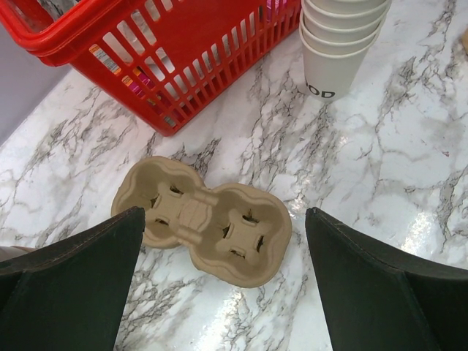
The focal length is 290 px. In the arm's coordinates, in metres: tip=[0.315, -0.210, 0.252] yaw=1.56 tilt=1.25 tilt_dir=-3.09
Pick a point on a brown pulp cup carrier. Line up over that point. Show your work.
Brown pulp cup carrier: at (235, 227)
Spot straight below the gripper: (261, 255)
Error right in the image ≈ -0.033 m
Error up in the image ≈ 0.038 m
Image right, in the arm's axes = (cos(yaw), sin(yaw)) = (cos(1.56), sin(1.56)) = (0.011, 1.000)
Image up, in the arm's axes = (-sin(yaw), cos(yaw)) = (-1.000, 0.011)
Move = error right × image right + error up × image up = -0.033 × (0.011, 1.000) + 0.038 × (-1.000, 0.011) = (-0.038, -0.033) m
Target = tip + move = (0.315, -0.210) + (-0.038, -0.033) = (0.277, -0.243) m
Distance to move = √((-0.038)² + (-0.033)²) = 0.050 m
Lined up before the move (within 0.02 m)? 0.050 ≥ 0.02, so no
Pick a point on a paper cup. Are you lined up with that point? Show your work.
Paper cup: at (332, 20)
Spot straight below the gripper: (261, 255)
Error right in the image ≈ 0.088 m
Error up in the image ≈ 0.205 m
Image right, in the arm's axes = (cos(yaw), sin(yaw)) = (cos(1.56), sin(1.56)) = (0.011, 1.000)
Image up, in the arm's axes = (-sin(yaw), cos(yaw)) = (-1.000, 0.011)
Move = error right × image right + error up × image up = 0.088 × (0.011, 1.000) + 0.205 × (-1.000, 0.011) = (-0.204, 0.090) m
Target = tip + move = (0.315, -0.210) + (-0.204, 0.090) = (0.111, -0.120) m
Distance to move = √((-0.204)² + 0.090²) = 0.223 m
Lined up (within 0.02 m)? 0.223 ≥ 0.02, so no
